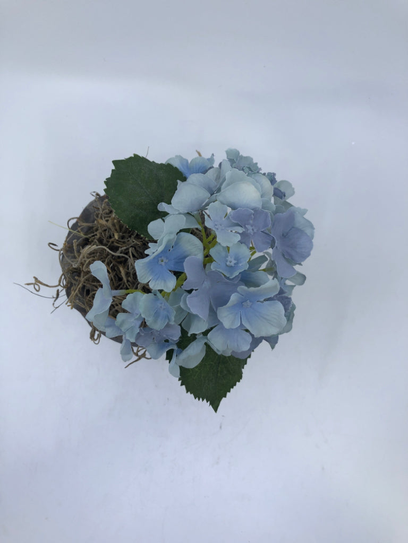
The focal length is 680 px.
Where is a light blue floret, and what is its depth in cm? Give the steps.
Location: (254, 310)
Edge pixels: (217, 311), (283, 309)
Span in the image = √((283 − 217)² + (311 − 309)²) = 66 px
Physical span ≈ 4.5 cm
Distance from the camera = focal length × physical span / span in the image = 680 × 4.5 / 66 = 46.4 cm
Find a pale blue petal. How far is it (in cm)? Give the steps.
Location: (240, 196)
Edge pixels: (218, 194), (260, 198)
Span in the image = √((260 − 218)² + (198 − 194)²) = 42 px
Physical span ≈ 2.9 cm
Distance from the camera = focal length × physical span / span in the image = 680 × 2.9 / 42 = 47.0 cm
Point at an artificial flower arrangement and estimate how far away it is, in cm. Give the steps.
Location: (188, 264)
Edge pixels: (31, 283), (308, 255)
Span in the image = √((308 − 31)² + (283 − 255)²) = 278 px
Physical span ≈ 20.4 cm
Distance from the camera = focal length × physical span / span in the image = 680 × 20.4 / 278 = 49.9 cm
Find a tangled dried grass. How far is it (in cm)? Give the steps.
Location: (102, 248)
Edge pixels: (95, 342), (99, 194)
Span in the image = √((99 − 95)² + (342 − 194)²) = 148 px
Physical span ≈ 13.4 cm
Distance from the camera = focal length × physical span / span in the image = 680 × 13.4 / 148 = 61.6 cm
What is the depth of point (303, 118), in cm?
81.5
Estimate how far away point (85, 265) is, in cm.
60.3
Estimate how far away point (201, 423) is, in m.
0.78
